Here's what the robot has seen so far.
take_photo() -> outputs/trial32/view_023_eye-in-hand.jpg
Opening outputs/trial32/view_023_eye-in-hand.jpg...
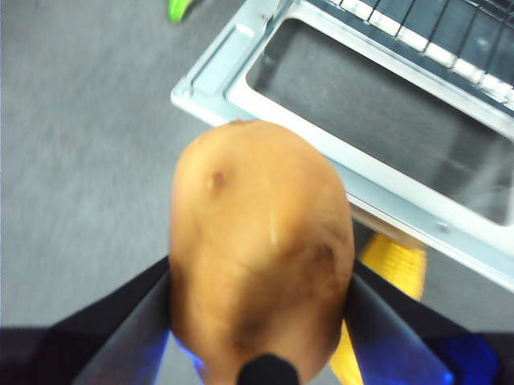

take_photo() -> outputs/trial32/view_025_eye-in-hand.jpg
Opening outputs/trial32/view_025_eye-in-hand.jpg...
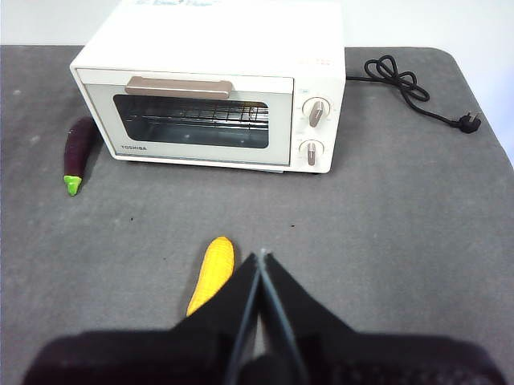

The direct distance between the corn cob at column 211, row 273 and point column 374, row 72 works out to 23.3 inches.
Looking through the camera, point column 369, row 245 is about 20.8 inches away.
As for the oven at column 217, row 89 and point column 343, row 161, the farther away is point column 343, row 161.
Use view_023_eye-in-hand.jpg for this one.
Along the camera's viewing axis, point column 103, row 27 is 12.5 inches out.
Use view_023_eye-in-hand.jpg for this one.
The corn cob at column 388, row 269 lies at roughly 10.6 inches from the camera.
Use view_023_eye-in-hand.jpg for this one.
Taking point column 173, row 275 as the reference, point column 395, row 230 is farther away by 6.1 inches.
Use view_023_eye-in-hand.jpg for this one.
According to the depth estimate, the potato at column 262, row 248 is 3.3 inches from the camera.
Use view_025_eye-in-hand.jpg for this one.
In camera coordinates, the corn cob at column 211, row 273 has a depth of 17.8 inches.
